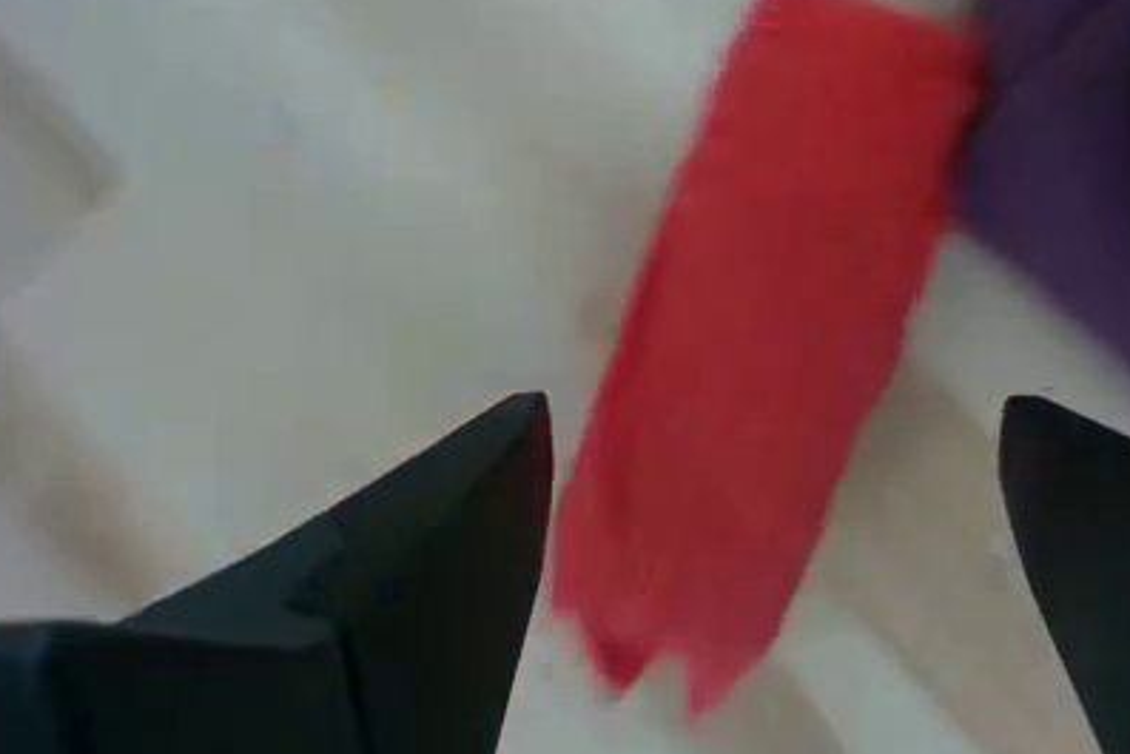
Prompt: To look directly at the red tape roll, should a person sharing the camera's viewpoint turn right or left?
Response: Right

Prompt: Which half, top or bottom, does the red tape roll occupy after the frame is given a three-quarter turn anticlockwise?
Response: Bottom

